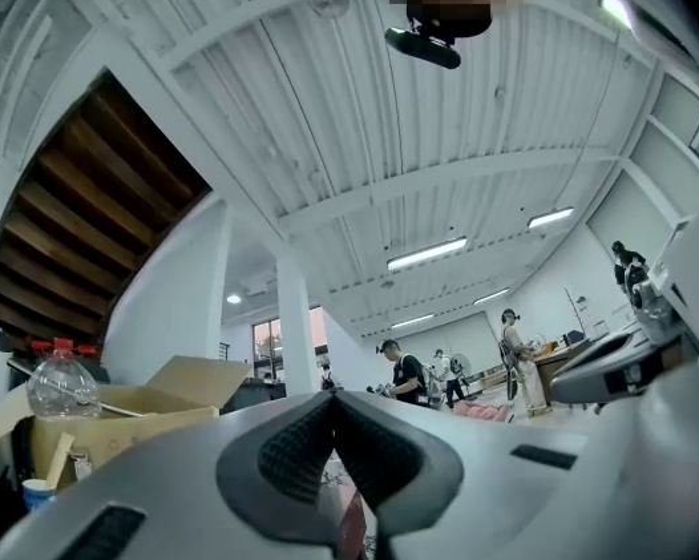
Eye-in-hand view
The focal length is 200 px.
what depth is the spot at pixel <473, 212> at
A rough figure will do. roughly 9 ft
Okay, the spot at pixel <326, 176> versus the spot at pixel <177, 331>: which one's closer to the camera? the spot at pixel <177, 331>
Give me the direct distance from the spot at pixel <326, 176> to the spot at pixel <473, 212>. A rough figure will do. roughly 7 ft
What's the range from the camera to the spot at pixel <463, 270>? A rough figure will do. roughly 13 ft
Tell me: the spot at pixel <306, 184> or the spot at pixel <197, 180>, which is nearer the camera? the spot at pixel <197, 180>
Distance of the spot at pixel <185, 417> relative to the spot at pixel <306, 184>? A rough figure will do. roughly 6 ft
